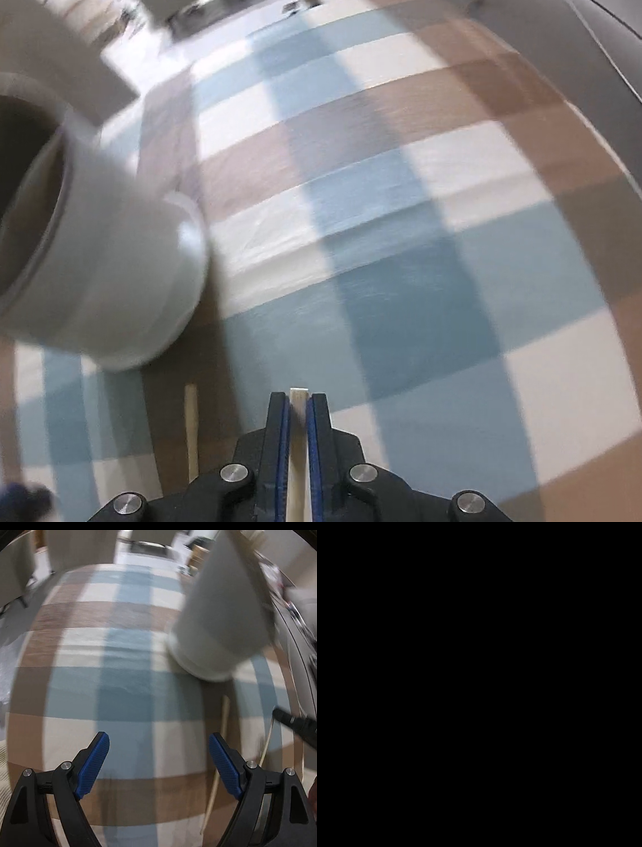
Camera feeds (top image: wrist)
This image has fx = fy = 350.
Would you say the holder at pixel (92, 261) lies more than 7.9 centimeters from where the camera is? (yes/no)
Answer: yes
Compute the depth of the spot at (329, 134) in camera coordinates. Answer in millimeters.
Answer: 226
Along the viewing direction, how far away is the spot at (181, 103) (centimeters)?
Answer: 31
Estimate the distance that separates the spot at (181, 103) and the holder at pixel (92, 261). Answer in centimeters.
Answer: 23
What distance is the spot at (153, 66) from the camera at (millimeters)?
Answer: 1186
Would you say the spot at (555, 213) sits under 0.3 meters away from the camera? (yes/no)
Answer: yes
